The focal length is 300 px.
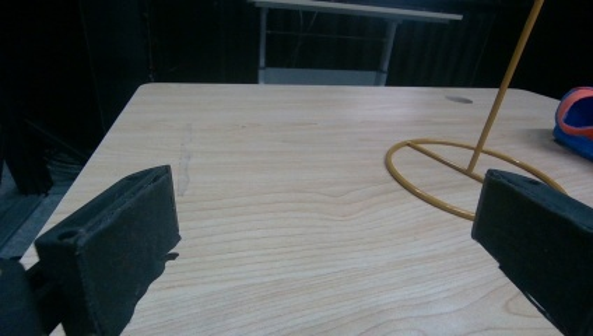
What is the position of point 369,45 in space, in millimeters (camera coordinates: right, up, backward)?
(466, 782, -1928)

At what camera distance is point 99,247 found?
57 mm

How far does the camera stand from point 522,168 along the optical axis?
319 mm

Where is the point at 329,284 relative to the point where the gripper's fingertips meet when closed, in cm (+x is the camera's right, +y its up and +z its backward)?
(0.9, -5.7, -5.5)

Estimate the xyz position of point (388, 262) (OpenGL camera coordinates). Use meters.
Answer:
(0.056, -0.058, -0.187)

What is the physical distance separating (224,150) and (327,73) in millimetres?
1653

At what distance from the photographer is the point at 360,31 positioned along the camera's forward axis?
185.9 centimetres

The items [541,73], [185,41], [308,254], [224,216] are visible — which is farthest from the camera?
[185,41]

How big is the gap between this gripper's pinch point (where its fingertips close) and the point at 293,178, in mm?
154

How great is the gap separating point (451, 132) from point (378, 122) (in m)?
0.10

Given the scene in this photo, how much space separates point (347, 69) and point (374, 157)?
180.4 cm

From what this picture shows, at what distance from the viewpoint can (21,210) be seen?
3.429 ft

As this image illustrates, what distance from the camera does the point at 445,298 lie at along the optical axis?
0.544 feet

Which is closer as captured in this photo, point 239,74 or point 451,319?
point 451,319

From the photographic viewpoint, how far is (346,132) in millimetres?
373

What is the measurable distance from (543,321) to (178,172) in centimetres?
26.5

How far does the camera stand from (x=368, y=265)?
183 millimetres

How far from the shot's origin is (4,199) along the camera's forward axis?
42.82 inches

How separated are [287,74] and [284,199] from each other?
1660 mm

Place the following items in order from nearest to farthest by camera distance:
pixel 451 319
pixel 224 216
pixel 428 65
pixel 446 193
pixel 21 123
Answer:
pixel 451 319
pixel 224 216
pixel 446 193
pixel 21 123
pixel 428 65

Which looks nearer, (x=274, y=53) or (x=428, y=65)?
(x=274, y=53)

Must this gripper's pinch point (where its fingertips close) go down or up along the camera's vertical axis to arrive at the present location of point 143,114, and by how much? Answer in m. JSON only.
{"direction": "up", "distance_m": 0.075}

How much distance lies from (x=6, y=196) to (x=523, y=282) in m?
1.52

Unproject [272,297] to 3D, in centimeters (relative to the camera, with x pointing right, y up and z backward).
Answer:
(-1.3, -6.8, -15.9)

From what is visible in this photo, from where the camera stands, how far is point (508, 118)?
48.4 centimetres

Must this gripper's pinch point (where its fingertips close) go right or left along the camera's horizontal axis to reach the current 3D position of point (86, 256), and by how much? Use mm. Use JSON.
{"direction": "left", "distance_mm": 47}

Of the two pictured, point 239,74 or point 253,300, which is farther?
point 239,74
